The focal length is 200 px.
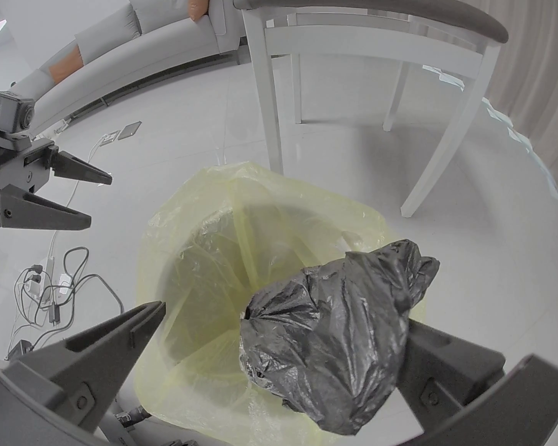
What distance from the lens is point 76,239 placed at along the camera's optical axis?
51.3 cm

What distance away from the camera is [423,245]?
0.429 meters

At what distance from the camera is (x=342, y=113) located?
2.371 ft

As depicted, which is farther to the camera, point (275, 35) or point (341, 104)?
point (341, 104)

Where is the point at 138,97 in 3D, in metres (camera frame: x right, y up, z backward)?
(-1.094, 0.979, -1.142)

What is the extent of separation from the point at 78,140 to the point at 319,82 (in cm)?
169.7

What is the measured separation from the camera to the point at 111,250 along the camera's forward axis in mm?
484

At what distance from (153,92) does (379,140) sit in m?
1.557

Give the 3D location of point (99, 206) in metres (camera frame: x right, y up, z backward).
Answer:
(-0.690, 0.052, -0.584)

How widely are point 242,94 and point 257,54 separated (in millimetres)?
795

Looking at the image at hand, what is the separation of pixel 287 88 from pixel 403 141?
619mm

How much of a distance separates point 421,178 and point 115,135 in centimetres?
141.5

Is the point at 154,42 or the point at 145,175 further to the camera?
the point at 154,42

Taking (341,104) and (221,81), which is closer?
(341,104)

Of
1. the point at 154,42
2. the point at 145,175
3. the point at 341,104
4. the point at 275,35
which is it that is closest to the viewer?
the point at 275,35

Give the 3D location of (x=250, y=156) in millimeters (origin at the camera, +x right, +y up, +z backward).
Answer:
(-93, 218, -629)

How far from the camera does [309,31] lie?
190 millimetres

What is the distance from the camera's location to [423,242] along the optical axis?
0.432 meters

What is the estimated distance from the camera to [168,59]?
1.001m

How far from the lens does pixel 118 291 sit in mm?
419

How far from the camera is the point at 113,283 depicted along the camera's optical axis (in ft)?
1.415

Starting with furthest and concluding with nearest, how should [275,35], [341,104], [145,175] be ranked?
[341,104] → [145,175] → [275,35]

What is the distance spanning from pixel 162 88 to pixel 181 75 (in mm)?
237
